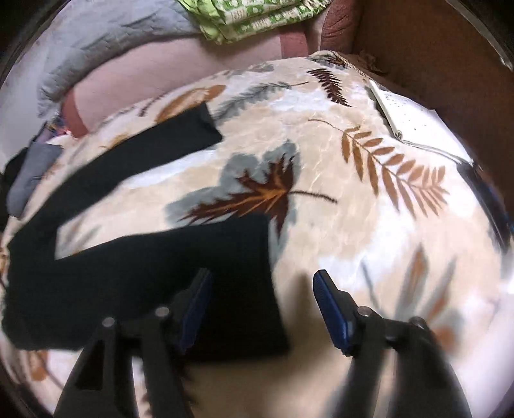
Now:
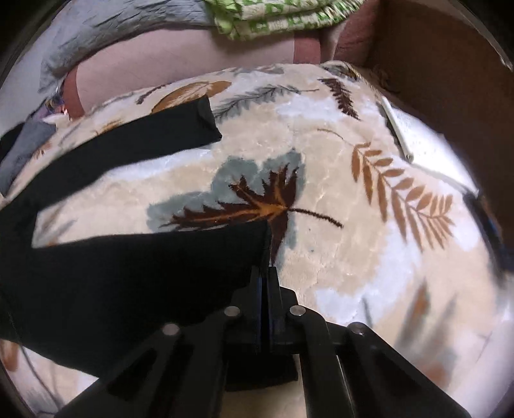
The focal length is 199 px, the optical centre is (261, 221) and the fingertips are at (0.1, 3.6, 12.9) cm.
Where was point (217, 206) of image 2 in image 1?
[227, 197]
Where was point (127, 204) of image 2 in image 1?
[146, 206]
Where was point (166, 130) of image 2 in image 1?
[172, 137]
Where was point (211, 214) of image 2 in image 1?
[223, 204]
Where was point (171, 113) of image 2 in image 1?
[173, 121]
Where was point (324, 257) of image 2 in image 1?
[323, 229]
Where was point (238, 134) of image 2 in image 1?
[238, 133]
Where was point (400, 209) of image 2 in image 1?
[391, 183]
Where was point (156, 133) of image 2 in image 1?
[164, 141]
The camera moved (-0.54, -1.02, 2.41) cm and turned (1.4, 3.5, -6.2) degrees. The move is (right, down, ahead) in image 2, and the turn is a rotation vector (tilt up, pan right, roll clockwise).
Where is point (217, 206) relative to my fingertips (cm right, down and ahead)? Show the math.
Match in image 1: (227, 197)
Lens distortion: small
With the camera's turn undone = (227, 197) rotated by (-1.4, -3.5, 6.2) degrees = (217, 197)
Shift in y = 197 - 206 = -9 px, too small to triangulate
Estimated depth ≈ 16.0 cm
Right of the camera ≈ -3.7 cm
Down from the camera ≈ -1.3 cm
From the fingertips = (right, down, depth) - fingertips = (-3.7, -1.3, 16.0) - (0.1, 3.6, 12.9) = (-3.8, -4.9, 3.1) cm
Between the fingers? no
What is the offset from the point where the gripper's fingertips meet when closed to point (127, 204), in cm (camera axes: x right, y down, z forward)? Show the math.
Match in image 1: (146, 206)
Lens distortion: too large to triangulate
Estimated depth ≈ 15.7 cm
Right of the camera ≈ -12.8 cm
Down from the camera ≈ -1.6 cm
From the fingertips = (right, down, depth) - fingertips = (-12.8, -1.6, 15.7) - (0.1, 3.6, 12.9) = (-12.9, -5.2, 2.8) cm
Between the fingers? no
